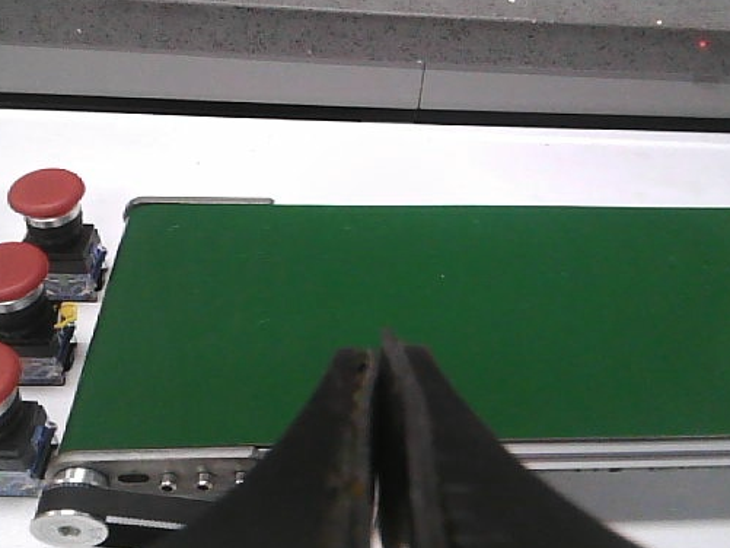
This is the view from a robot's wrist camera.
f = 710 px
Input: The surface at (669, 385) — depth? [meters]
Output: About 0.323 meters.
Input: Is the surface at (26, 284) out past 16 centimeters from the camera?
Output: Yes.
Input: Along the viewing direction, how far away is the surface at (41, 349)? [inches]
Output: About 14.6 inches.
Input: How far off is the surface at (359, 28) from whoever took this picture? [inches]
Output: About 20.3 inches.
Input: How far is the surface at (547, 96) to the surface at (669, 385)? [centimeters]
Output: About 31.6 centimeters.
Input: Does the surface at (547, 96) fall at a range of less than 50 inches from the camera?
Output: Yes.
